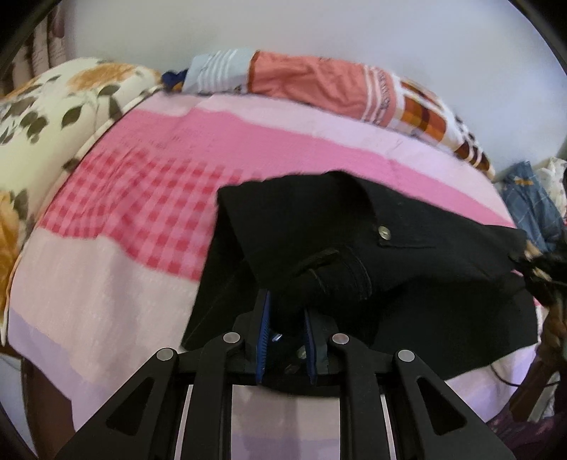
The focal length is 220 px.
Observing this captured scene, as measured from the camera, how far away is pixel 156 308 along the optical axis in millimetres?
171

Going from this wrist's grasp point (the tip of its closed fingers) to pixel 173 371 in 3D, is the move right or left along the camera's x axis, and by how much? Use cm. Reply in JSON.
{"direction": "left", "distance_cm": 3.7}

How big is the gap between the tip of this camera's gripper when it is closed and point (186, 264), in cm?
12.0

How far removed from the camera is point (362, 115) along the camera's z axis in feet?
1.432

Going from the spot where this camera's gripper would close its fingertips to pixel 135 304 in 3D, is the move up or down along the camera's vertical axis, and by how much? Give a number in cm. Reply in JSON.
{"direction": "down", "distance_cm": 2.6}

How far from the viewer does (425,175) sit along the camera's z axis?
0.384 meters

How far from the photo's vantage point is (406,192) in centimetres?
33.1

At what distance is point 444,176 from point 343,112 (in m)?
0.291

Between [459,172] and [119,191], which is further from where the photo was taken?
[459,172]

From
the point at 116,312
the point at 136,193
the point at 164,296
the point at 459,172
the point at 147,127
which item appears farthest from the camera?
the point at 459,172

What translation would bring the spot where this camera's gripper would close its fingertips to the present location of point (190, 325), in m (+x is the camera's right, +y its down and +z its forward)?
(-0.079, 0.039, 0.034)

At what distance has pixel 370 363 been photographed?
0.200 ft

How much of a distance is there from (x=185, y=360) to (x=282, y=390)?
0.112 metres

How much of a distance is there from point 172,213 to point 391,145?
451 mm

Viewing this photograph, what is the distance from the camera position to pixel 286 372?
0.143 m

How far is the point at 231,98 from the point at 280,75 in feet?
0.405

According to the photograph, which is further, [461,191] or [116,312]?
[461,191]

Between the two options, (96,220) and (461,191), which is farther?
(461,191)

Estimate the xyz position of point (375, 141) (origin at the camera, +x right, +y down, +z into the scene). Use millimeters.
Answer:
(196, -212, 406)

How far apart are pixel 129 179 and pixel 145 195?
30 millimetres

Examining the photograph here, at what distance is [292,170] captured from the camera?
0.978 ft

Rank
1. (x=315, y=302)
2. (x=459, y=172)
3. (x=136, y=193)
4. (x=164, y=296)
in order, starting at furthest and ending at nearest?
1. (x=459, y=172)
2. (x=136, y=193)
3. (x=164, y=296)
4. (x=315, y=302)

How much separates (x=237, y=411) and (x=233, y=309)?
0.303 feet

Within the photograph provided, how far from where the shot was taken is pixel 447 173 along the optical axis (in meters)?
0.427

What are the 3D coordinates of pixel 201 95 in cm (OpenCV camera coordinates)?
(-18.1, -31.8, 38.2)

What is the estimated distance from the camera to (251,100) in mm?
402

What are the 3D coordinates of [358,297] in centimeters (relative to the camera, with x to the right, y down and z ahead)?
(3.5, 2.7, 9.6)
